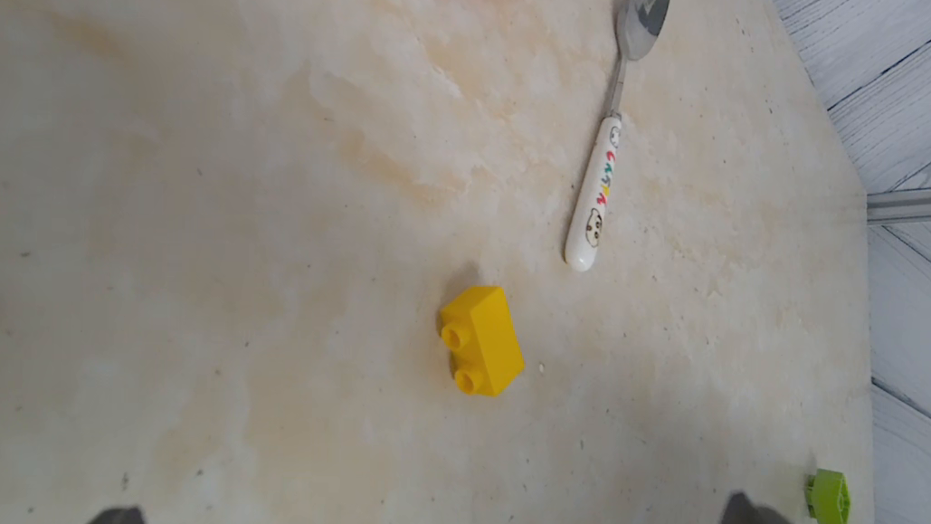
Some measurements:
Edge to edge, how wide is the yellow brick located at x=480, y=340? Tell me briefly.
Around 1.0 inches, I'd say.
How much distance separates the camera from the yellow brick located at x=480, y=340? Tell me briefly.
Close to 8.4 inches.
